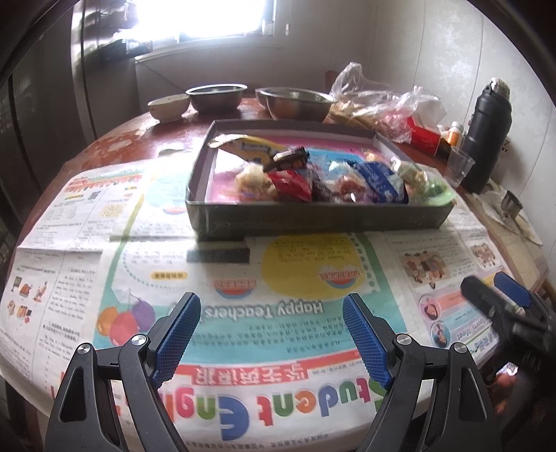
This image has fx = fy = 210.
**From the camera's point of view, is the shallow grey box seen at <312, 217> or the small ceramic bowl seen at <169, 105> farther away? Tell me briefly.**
The small ceramic bowl, it's more distant.

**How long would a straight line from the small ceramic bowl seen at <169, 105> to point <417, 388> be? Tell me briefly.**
Somewhere around 57.7 centimetres.

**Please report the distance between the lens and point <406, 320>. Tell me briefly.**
Roughly 14.4 centimetres from the viewpoint.

